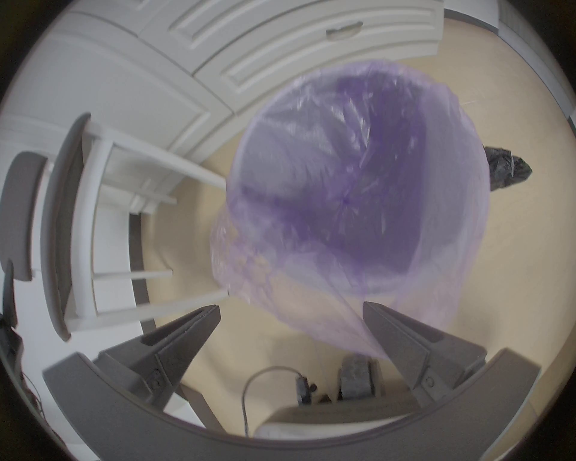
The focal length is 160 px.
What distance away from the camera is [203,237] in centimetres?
51.7

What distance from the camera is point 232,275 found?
17.68 inches

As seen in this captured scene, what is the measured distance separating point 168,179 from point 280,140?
68.0 centimetres

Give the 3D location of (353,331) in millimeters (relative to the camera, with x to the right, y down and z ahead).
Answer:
(147, 225, 297)

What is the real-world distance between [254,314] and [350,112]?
49.9cm

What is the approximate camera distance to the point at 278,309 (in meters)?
0.38

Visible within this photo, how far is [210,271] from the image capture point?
488mm

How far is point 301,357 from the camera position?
0.34m

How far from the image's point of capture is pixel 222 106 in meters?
0.37

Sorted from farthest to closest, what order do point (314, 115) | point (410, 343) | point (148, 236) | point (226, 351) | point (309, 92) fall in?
point (148, 236) > point (226, 351) > point (314, 115) > point (309, 92) > point (410, 343)

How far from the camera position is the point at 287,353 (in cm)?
35.5

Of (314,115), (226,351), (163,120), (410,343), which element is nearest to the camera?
(410,343)

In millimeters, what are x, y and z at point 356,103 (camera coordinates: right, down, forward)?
(92, -172, 163)

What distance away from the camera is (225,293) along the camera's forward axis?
434 millimetres

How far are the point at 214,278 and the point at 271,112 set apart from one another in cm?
49.7

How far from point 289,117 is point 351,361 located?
16.22 inches

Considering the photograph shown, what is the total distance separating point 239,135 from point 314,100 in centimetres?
44.3

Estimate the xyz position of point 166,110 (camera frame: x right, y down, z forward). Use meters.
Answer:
(-0.350, -0.345, 0.300)

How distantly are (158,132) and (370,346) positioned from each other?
2.750 ft

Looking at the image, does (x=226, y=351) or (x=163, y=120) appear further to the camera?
(x=226, y=351)

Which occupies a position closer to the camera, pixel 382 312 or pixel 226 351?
pixel 382 312

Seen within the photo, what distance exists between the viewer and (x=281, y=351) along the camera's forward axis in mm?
363

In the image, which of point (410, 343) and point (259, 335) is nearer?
point (410, 343)
